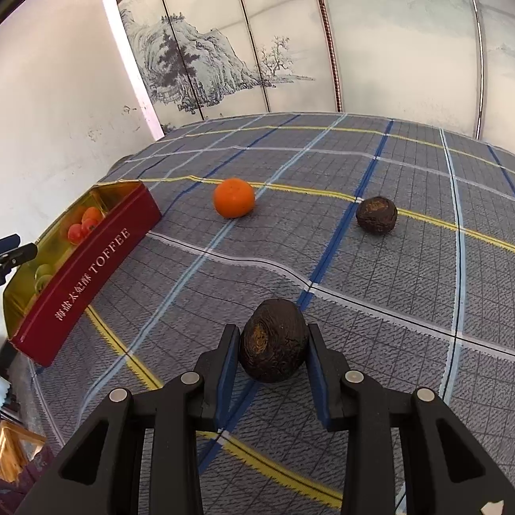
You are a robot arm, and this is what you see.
**Which of the red fruit near (75,233) and the orange fruit near (233,195) is the camera farther from? Use a full sentence.**
Of the red fruit near (75,233) and the orange fruit near (233,195), the one sitting further away is the red fruit.

**How wide is the dark brown fruit near (273,344) from the gripper's point of view? No need to be exact. Use a full sentence.**
Edge to edge, the dark brown fruit near (273,344) spans 1 inch.

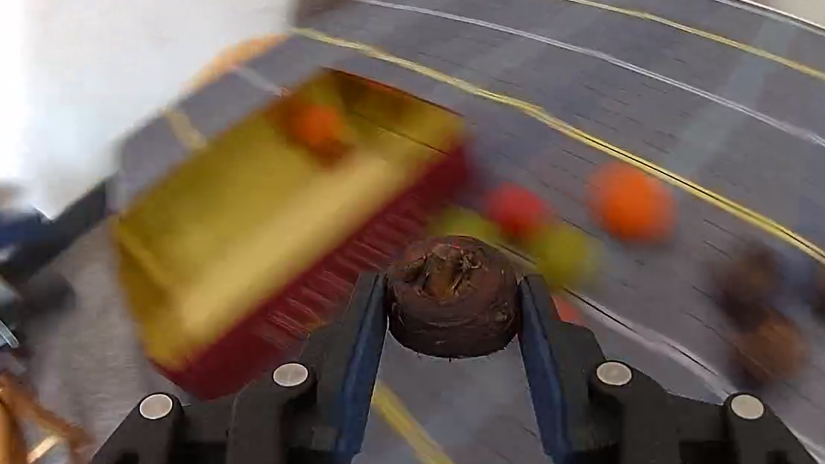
**Which of the dark brown fruit near (454,304) and the orange fruit near (633,207) is the camera farther from? Use a full sentence.**
Of the dark brown fruit near (454,304) and the orange fruit near (633,207), the one sitting further away is the orange fruit.

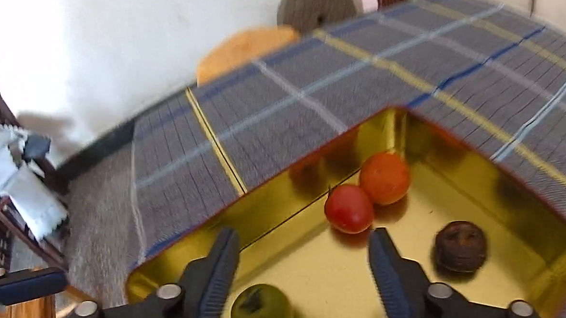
**Which of the orange fruit near (383,177) and the dark brown fruit near (461,242) is the camera farther from? Use a full sentence.**
Of the orange fruit near (383,177) and the dark brown fruit near (461,242), the one sitting further away is the orange fruit.

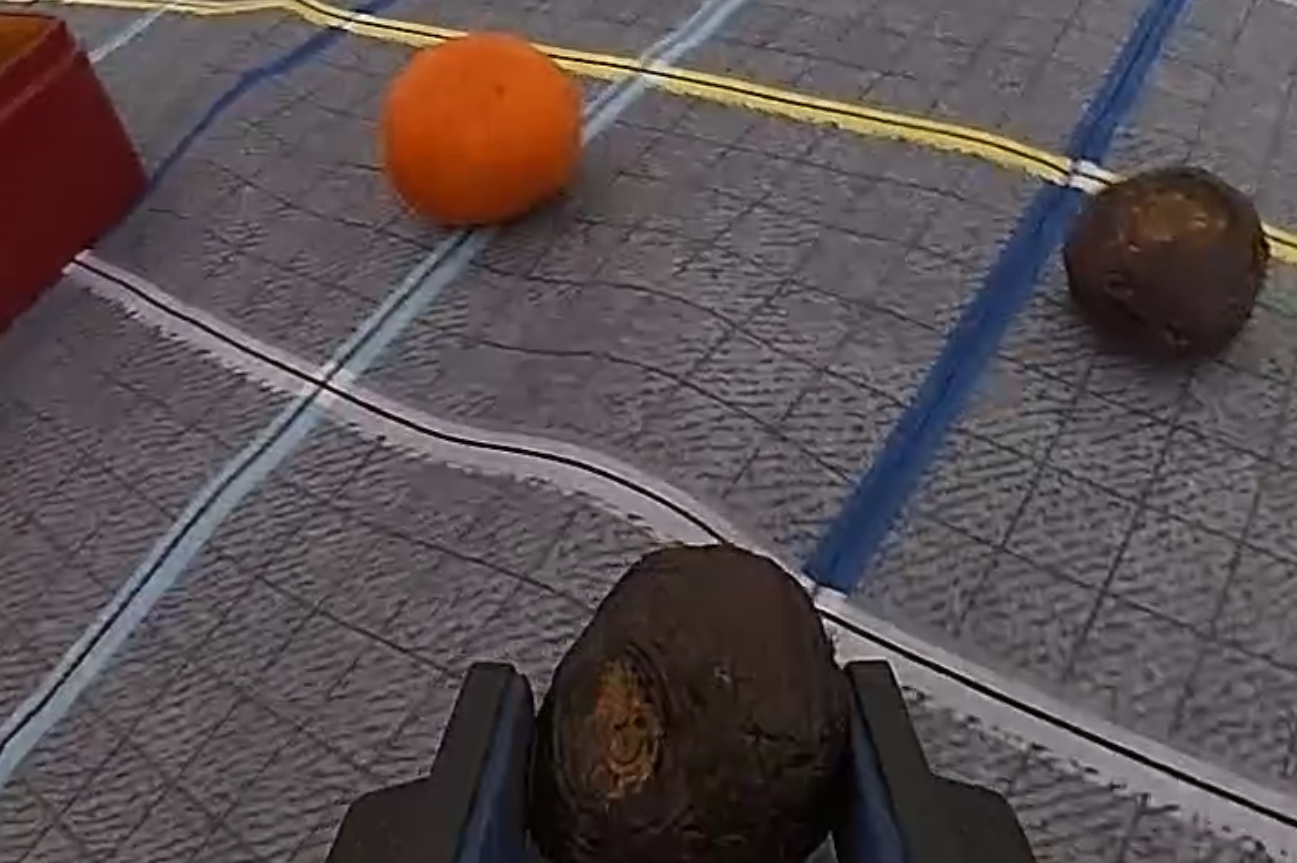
**Which of the dark brown fruit near (687,754) and the orange fruit near (485,113) is the camera farther from? Use a full sentence.**
Of the dark brown fruit near (687,754) and the orange fruit near (485,113), the one sitting further away is the orange fruit.

